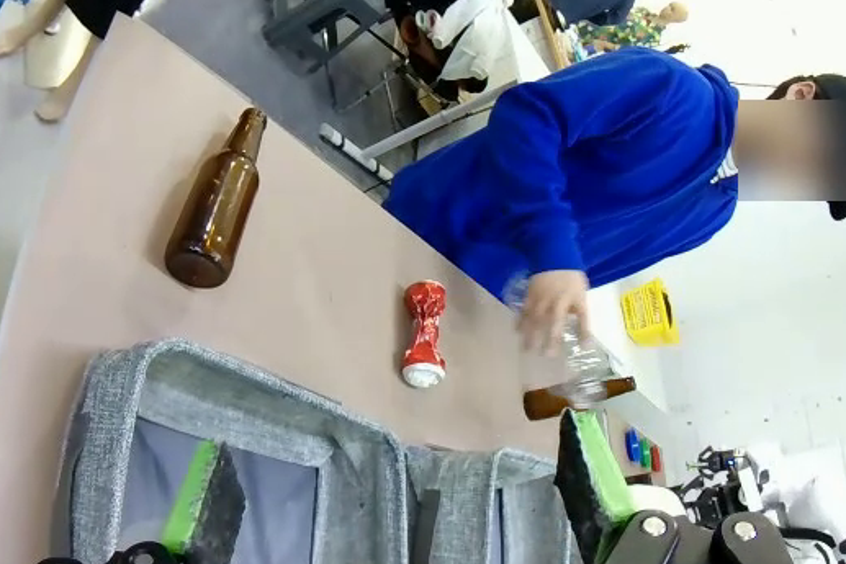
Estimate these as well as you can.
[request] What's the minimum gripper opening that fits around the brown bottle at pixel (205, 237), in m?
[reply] about 0.050 m
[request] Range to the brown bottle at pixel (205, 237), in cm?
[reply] about 44.2 cm
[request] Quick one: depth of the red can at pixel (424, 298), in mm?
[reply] about 723 mm
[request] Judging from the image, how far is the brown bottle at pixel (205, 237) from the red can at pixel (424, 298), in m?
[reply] about 0.344 m
